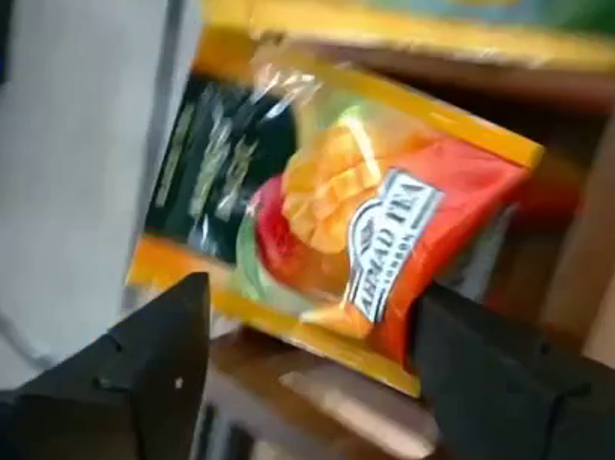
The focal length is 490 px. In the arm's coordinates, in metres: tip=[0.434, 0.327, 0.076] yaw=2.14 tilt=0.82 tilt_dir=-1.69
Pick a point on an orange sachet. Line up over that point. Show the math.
Orange sachet: pixel (388, 230)
Spot straight below the gripper: (326, 296)
Gap right in the picture ≈ 0.016 m
Gap up in the picture ≈ 0.014 m
Picture right, in the arm's axes = (cos(yaw), sin(yaw)) = (cos(2.14), sin(2.14)) = (-0.539, 0.842)
Picture up, in the arm's axes = (-sin(yaw), cos(yaw)) = (-0.842, -0.539)
Move = gap right × picture right + gap up × picture up = 0.016 × (-0.539, 0.842) + 0.014 × (-0.842, -0.539) = (-0.020, 0.006) m
Target = tip + move = (0.434, 0.327) + (-0.020, 0.006) = (0.414, 0.333) m
Length of the move = √((-0.020)² + 0.006²) = 0.021 m
Lined up to begin with (within 0.02 m)? 0.021 ≥ 0.02, so no
